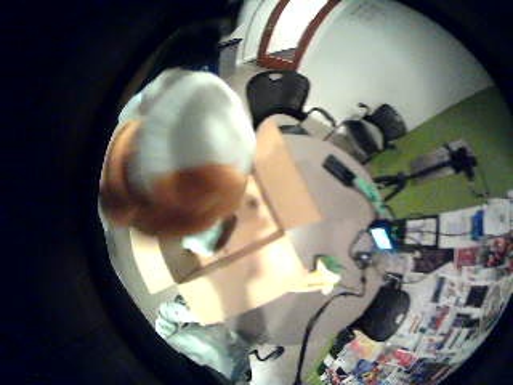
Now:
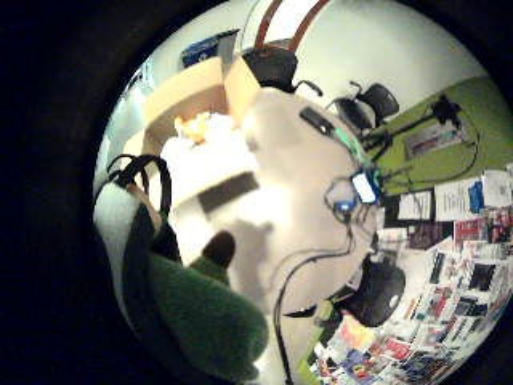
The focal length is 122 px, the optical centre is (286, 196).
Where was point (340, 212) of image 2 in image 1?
[360, 261]
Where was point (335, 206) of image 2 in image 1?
[357, 256]
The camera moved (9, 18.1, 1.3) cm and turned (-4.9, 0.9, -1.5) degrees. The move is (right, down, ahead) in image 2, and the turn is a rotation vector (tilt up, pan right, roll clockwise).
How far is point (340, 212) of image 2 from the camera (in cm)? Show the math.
In image 1: (360, 261)
Lens distortion: too large to triangulate
Estimated depth: about 42.2 cm
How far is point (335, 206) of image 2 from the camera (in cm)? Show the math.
In image 1: (357, 256)
Lens distortion: too large to triangulate
Estimated depth: about 42.1 cm
